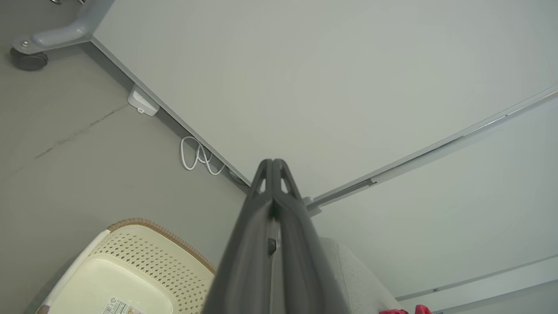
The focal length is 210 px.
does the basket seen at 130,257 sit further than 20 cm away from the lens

Yep.

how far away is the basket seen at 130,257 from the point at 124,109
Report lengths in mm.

About 449 mm.

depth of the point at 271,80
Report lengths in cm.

About 65.0 cm.

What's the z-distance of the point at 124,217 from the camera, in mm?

About 506 mm.

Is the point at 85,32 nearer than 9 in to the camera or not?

Nope.

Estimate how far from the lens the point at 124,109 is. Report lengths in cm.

About 65.4 cm.

